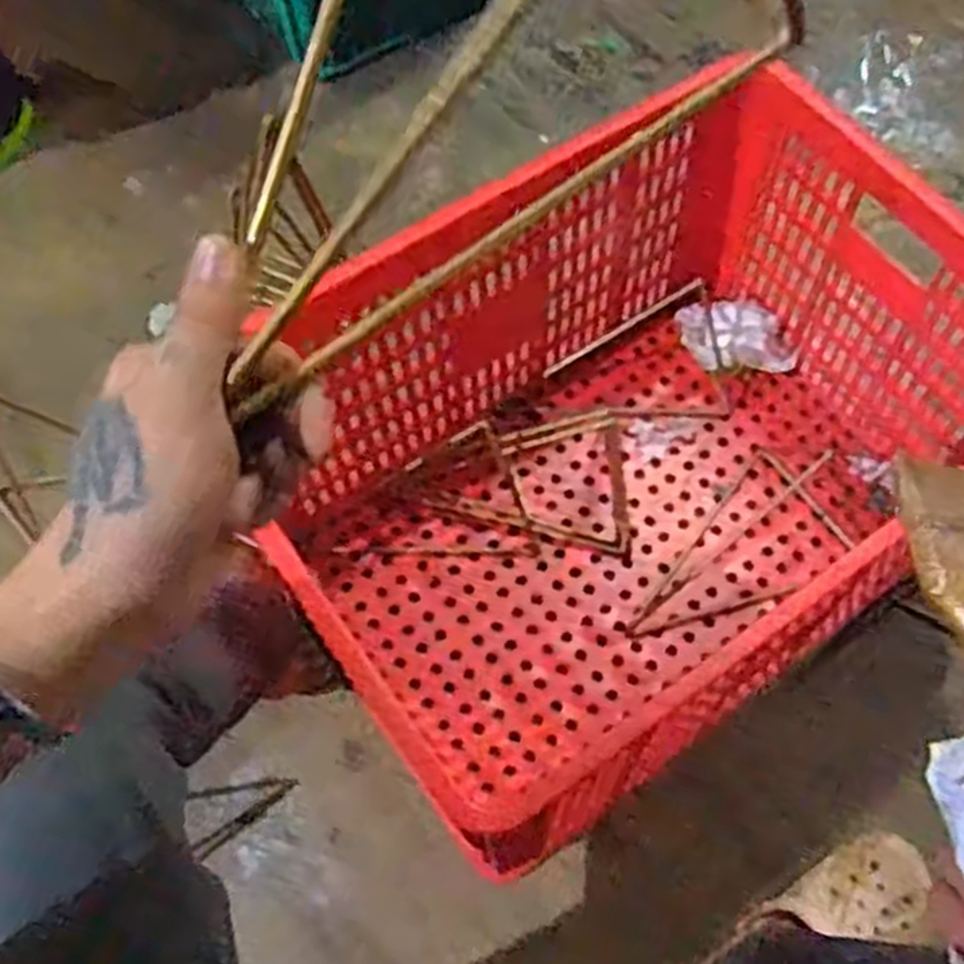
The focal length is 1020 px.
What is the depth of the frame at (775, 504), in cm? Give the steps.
Edges: (626, 632), (836, 449)
Physical size ≈ 27.6 cm
Size in the image = √((836 − 626)² + (632 − 449)²) = 279 px
Depth = focal length × physical size ÷ size in the image = 1020 × 27.6 ÷ 279 = 100.9 cm
